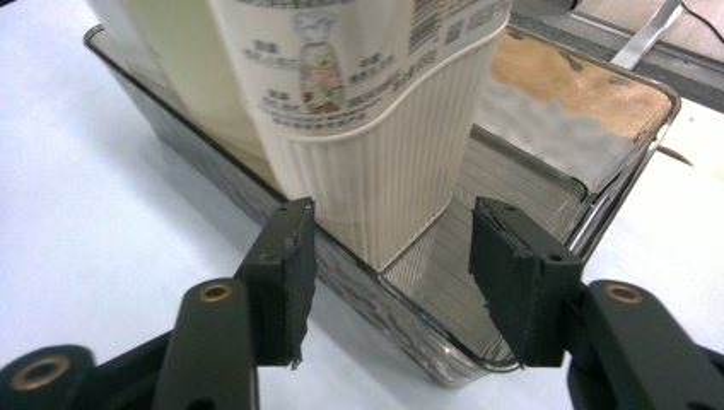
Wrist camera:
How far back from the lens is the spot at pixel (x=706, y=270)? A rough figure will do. 20 centimeters
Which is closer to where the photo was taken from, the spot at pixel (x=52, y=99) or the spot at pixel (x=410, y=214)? the spot at pixel (x=410, y=214)
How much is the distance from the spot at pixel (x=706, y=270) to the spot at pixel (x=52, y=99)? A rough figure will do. 45 centimeters
